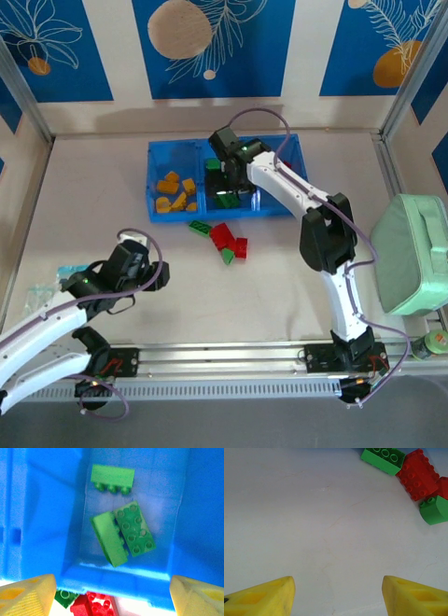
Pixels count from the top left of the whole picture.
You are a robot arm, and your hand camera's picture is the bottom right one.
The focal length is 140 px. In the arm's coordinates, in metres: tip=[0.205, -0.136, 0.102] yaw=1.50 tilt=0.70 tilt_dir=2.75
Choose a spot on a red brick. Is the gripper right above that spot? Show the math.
Red brick: pixel (416, 474)
Spot straight below the gripper: (320, 572)
Error right in the image ≈ 0.139 m
Error up in the image ≈ 0.140 m
Image right, in the arm's axes = (cos(yaw), sin(yaw)) = (cos(1.50), sin(1.50)) = (0.071, 0.997)
Image up, in the arm's axes = (-sin(yaw), cos(yaw)) = (-0.997, 0.071)
Move = error right · image right + error up · image up = 0.139 · (0.071, 0.997) + 0.140 · (-0.997, 0.071) = (-0.130, 0.149) m
Goal = tip + move = (0.205, -0.136) + (-0.130, 0.149) = (0.075, 0.013) m
Distance to move = √((-0.130)² + 0.149²) = 0.198 m
Lined up (within 0.02 m)? 0.198 ≥ 0.02, so no
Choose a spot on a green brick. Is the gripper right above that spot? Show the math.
Green brick: pixel (383, 458)
Spot straight below the gripper: (320, 572)
Error right in the image ≈ 0.092 m
Error up in the image ≈ 0.169 m
Image right, in the arm's axes = (cos(yaw), sin(yaw)) = (cos(1.50), sin(1.50)) = (0.071, 0.997)
Image up, in the arm's axes = (-sin(yaw), cos(yaw)) = (-0.997, 0.071)
Move = error right · image right + error up · image up = 0.092 · (0.071, 0.997) + 0.169 · (-0.997, 0.071) = (-0.162, 0.104) m
Goal = tip + move = (0.205, -0.136) + (-0.162, 0.104) = (0.043, -0.032) m
Distance to move = √((-0.162)² + 0.104²) = 0.193 m
Lined up (within 0.02 m)? 0.193 ≥ 0.02, so no
